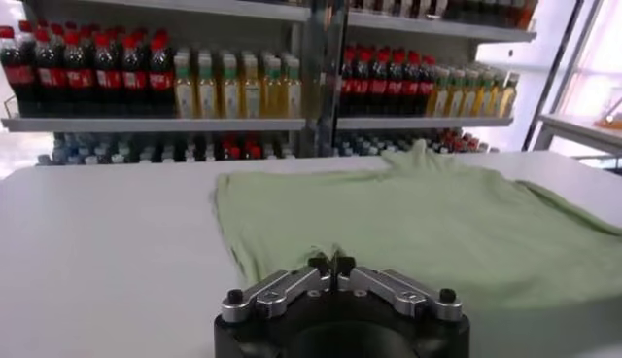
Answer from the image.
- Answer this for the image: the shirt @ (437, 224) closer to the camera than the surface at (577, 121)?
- Yes
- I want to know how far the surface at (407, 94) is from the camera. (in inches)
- 49.5 inches
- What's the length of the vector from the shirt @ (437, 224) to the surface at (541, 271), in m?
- 0.135 metres
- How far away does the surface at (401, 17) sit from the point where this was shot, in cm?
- 115.7 centimetres
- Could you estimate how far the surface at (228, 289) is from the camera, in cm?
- 32.7 centimetres
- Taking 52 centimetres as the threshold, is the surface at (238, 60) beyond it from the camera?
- Yes
